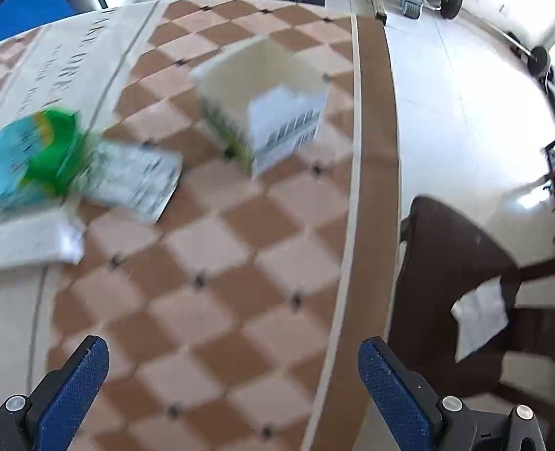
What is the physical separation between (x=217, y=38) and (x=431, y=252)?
57.8cm

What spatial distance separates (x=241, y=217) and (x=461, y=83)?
67.39 inches

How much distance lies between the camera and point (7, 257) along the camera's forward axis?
218 mm

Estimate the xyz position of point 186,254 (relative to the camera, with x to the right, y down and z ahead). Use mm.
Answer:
(-82, 26, 264)

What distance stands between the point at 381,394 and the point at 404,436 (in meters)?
0.021

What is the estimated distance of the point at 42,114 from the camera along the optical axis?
0.240 metres

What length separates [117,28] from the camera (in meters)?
0.344

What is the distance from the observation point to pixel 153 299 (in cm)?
25.1

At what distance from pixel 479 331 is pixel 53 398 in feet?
2.525

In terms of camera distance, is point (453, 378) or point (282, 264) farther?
point (453, 378)

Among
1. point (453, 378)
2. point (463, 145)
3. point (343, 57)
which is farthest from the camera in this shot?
point (463, 145)

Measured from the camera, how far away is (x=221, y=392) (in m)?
0.232

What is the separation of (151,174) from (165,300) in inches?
4.87

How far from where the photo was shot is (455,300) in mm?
585

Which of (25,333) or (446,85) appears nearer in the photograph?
(25,333)

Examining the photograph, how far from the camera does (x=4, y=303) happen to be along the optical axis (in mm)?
229

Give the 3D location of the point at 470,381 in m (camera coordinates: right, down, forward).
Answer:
(0.491, 0.356, 0.551)

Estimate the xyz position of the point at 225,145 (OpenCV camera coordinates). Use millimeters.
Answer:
(-51, -81, 296)

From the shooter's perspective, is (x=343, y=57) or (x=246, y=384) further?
(x=343, y=57)

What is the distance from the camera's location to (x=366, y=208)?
0.937ft

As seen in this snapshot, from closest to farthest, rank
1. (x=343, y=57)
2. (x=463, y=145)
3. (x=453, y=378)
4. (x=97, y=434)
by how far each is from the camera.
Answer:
(x=97, y=434)
(x=343, y=57)
(x=453, y=378)
(x=463, y=145)

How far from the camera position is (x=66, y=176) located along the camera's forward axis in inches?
9.76

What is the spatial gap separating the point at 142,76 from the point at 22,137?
16.6 cm
